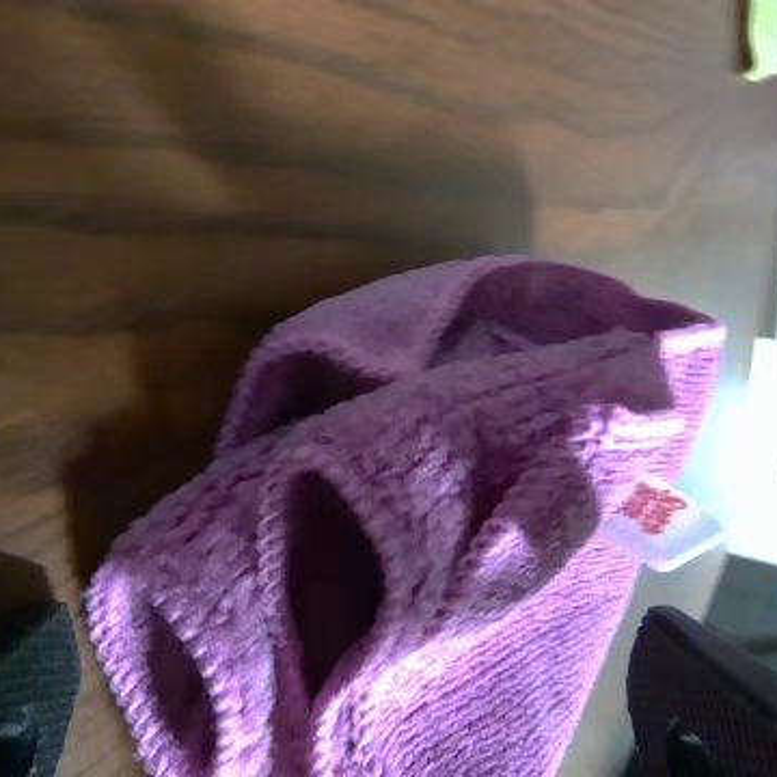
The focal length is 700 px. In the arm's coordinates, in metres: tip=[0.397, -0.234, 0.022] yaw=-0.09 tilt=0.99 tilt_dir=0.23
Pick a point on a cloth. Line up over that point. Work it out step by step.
Cloth: at (355, 603)
Going straight down, the gripper lands at: (336, 637)
Offset right in the image ≈ 0.004 m
Offset up in the image ≈ 0.003 m
Image right, in the arm's axes = (cos(yaw), sin(yaw)) = (cos(-0.09), sin(-0.09)) = (0.996, -0.090)
Image up, in the arm's axes = (-sin(yaw), cos(yaw)) = (0.090, 0.996)
Move = offset right × image right + offset up × image up = 0.004 × (0.996, -0.090) + 0.003 × (0.090, 0.996) = (0.004, 0.003) m
Target = tip + move = (0.397, -0.234) + (0.004, 0.003) = (0.401, -0.231) m
Length of the move = √(0.004² + 0.003²) = 0.005 m
Lined up to begin with (within 0.02 m)? 0.005 < 0.02, so yes
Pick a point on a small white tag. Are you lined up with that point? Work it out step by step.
Small white tag: at (663, 529)
Going straight down, the gripper lands at: (336, 637)
Offset right in the image ≈ 0.044 m
Offset up in the image ≈ 0.008 m
Image right, in the arm's axes = (cos(yaw), sin(yaw)) = (cos(-0.09), sin(-0.09)) = (0.996, -0.090)
Image up, in the arm's axes = (-sin(yaw), cos(yaw)) = (0.090, 0.996)
Move = offset right × image right + offset up × image up = 0.044 × (0.996, -0.090) + 0.008 × (0.090, 0.996) = (0.045, 0.004) m
Target = tip + move = (0.397, -0.234) + (0.045, 0.004) = (0.442, -0.230) m
Length of the move = √(0.045² + 0.004²) = 0.045 m
Lined up (within 0.02 m)? 0.045 ≥ 0.02, so no
